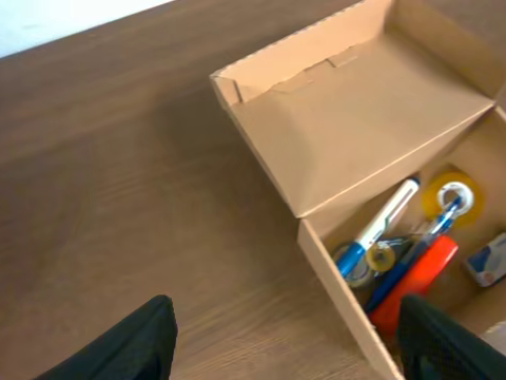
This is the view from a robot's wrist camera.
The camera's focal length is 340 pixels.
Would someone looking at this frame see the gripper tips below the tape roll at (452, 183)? Yes
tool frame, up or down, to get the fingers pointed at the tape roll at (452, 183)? Down
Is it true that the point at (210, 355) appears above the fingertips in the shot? No
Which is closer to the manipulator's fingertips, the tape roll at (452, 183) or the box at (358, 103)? The box
